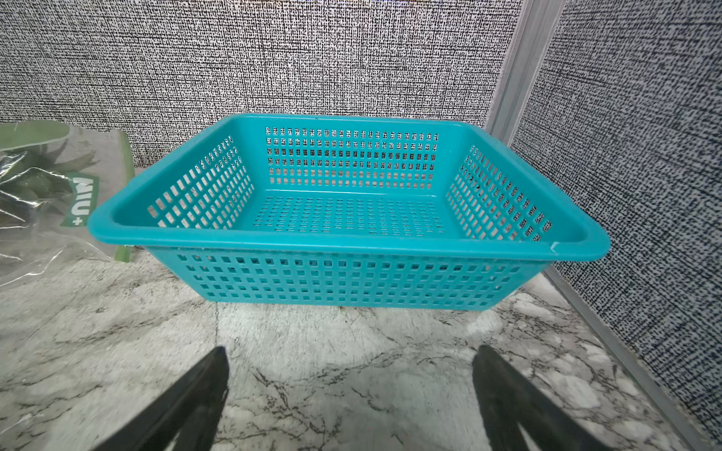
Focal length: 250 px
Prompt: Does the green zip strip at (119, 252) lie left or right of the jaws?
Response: Left for the green zip strip at (119, 252).

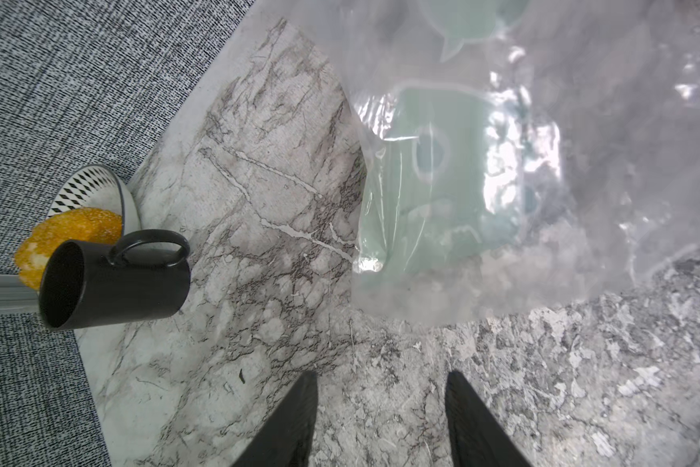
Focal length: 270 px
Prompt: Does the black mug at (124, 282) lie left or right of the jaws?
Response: Left for the black mug at (124, 282).

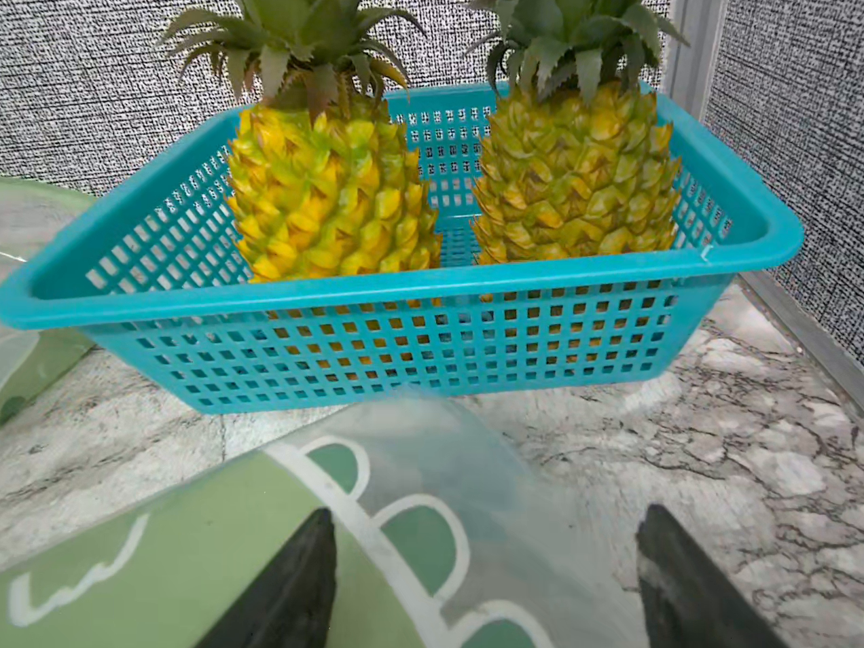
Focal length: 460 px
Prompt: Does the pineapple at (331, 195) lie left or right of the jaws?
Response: Left for the pineapple at (331, 195).

